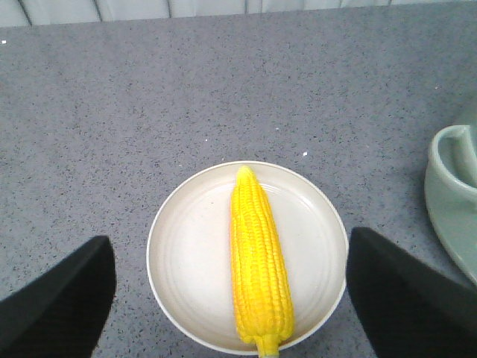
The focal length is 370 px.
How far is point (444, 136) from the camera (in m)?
0.307
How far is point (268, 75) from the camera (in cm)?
54.0
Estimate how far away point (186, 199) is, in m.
0.401
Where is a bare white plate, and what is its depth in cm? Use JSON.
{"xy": [188, 242], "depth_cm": 38.2}
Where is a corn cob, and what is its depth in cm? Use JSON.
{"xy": [262, 300], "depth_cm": 30.4}
